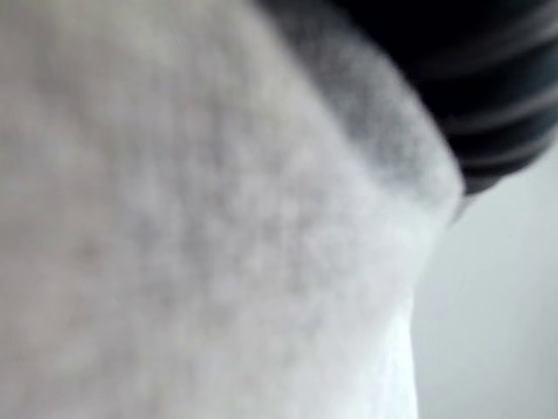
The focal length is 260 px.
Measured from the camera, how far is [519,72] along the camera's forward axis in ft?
0.160

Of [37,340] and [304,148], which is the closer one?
[37,340]

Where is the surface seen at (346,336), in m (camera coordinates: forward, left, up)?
(0.050, -0.012, -0.023)

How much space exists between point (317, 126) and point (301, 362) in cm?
5.2

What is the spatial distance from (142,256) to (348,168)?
0.051 meters

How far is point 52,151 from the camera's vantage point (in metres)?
0.045

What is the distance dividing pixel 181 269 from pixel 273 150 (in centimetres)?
3.2

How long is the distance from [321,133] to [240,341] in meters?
0.051

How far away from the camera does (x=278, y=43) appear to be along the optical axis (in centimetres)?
6.0

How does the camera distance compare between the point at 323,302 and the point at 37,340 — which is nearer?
the point at 37,340

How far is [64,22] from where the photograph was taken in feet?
0.145

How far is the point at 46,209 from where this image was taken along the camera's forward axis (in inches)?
1.73

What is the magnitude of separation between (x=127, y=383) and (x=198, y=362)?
12 millimetres

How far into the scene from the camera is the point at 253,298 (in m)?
0.057

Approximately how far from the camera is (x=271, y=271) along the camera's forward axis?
0.059m

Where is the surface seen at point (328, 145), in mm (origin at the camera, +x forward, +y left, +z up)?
(66, -11, 18)

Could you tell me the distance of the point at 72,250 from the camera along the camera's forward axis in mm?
45

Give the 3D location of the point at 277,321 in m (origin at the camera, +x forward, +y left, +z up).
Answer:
(0.059, 0.002, -0.023)

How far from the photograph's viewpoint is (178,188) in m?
0.052

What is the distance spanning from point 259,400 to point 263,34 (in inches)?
3.12
